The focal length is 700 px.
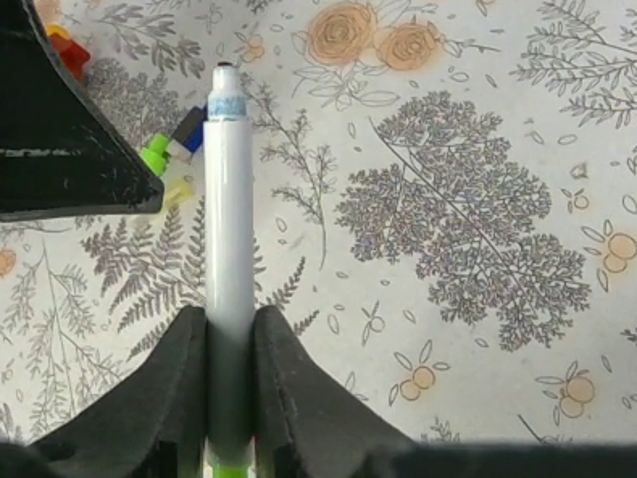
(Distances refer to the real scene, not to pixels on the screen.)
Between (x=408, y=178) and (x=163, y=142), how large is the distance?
14.4 cm

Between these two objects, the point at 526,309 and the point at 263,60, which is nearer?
the point at 526,309

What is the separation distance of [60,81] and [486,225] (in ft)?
0.621

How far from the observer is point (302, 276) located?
343 mm

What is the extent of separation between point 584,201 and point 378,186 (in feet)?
0.297

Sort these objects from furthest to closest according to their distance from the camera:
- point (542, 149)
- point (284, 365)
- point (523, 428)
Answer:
point (542, 149)
point (523, 428)
point (284, 365)

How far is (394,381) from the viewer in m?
0.312

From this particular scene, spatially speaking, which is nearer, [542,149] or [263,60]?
[542,149]

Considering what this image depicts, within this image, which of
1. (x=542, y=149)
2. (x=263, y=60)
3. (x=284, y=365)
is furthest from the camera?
(x=263, y=60)

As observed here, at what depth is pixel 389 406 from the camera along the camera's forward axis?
0.309 meters

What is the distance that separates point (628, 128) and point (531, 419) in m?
0.128

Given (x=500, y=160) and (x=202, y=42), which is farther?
(x=202, y=42)

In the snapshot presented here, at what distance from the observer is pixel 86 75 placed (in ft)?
1.461

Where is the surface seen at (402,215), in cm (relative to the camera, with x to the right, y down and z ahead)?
(3.8, -1.1, 33.4)

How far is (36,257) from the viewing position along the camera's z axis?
414 mm

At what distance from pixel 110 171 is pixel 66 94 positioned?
34mm

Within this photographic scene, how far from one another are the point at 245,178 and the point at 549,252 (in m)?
0.206

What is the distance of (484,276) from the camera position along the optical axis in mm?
312

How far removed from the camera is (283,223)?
0.356 metres

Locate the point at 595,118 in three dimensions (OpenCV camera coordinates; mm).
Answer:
(117, -52, 315)

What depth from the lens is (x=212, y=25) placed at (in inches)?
16.34

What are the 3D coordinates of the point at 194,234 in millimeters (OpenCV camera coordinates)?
(-68, -2, 374)

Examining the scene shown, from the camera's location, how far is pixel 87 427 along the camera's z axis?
81 millimetres
